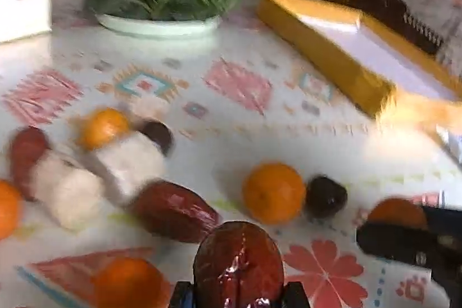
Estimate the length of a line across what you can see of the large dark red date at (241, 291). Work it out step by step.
Real size ≈ 3.0 cm
Endpoints: (194, 291), (282, 291)
Apparent size = 282 - 194 = 88 px
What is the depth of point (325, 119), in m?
0.311
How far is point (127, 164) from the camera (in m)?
0.173
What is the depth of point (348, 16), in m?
0.560
